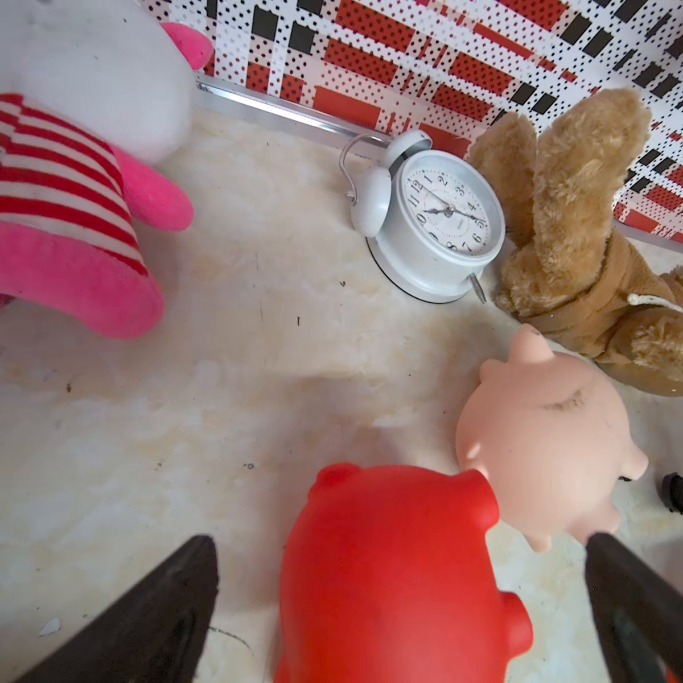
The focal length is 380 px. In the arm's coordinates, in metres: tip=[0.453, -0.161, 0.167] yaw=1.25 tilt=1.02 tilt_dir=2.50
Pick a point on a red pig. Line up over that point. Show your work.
Red pig: at (391, 579)
Where the gripper would land: (313, 552)
Gap right in the picture ≈ 0.026 m
Gap up in the picture ≈ -0.009 m
Picture right, in the arm's axes = (cos(yaw), sin(yaw)) = (cos(1.25), sin(1.25)) = (0.315, 0.949)
Picture up, in the arm's axes = (-sin(yaw), cos(yaw)) = (-0.949, 0.315)
Move = gap right * picture right + gap up * picture up = 0.026 * (0.315, 0.949) + (-0.009) * (-0.949, 0.315) = (0.017, 0.022) m
Goal = tip + move = (0.453, -0.161) + (0.017, 0.022) = (0.470, -0.139) m
Distance to move = sqrt(0.017^2 + 0.022^2) = 0.028 m
Lined up already (within 0.02 m)? 0.028 >= 0.02, so no
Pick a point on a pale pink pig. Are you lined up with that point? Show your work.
Pale pink pig: at (550, 442)
Where the gripper would land: (313, 552)
Gap right in the picture ≈ 0.133 m
Gap up in the picture ≈ 0.052 m
Picture right, in the arm's axes = (cos(yaw), sin(yaw)) = (cos(1.25), sin(1.25)) = (0.315, 0.949)
Picture up, in the arm's axes = (-sin(yaw), cos(yaw)) = (-0.949, 0.315)
Move = gap right * picture right + gap up * picture up = 0.133 * (0.315, 0.949) + 0.052 * (-0.949, 0.315) = (-0.007, 0.143) m
Goal = tip + move = (0.453, -0.161) + (-0.007, 0.143) = (0.446, -0.018) m
Distance to move = sqrt((-0.007)^2 + 0.143^2) = 0.143 m
Lined up (within 0.02 m)? 0.143 >= 0.02, so no
